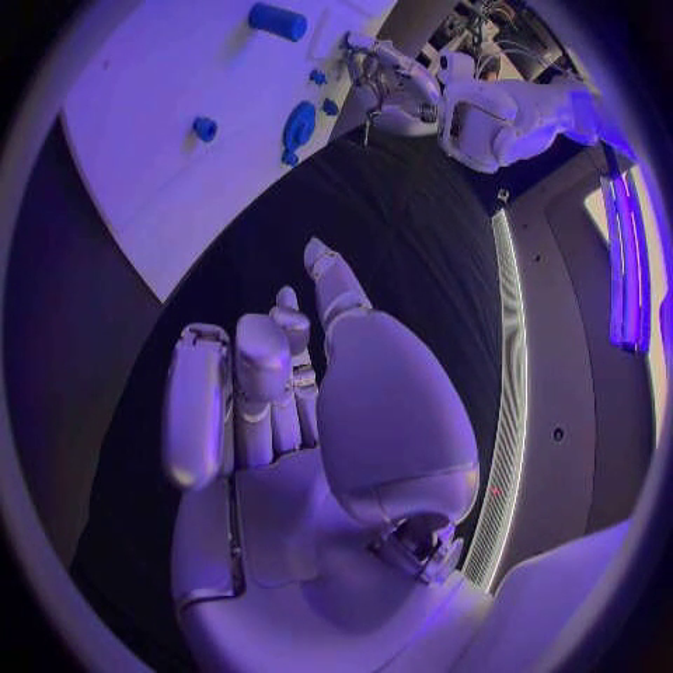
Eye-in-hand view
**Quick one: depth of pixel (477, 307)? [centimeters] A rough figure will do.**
It's roughly 104 cm from the lens.

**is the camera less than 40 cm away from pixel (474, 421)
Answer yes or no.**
no

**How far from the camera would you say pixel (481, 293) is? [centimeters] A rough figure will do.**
I'd estimate 111 cm.

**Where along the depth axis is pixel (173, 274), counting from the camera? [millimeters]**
The camera is 157 mm from pixel (173, 274).

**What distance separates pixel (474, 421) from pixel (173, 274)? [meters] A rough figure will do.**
The distance is about 1.24 m.

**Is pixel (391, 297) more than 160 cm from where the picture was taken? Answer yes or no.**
no

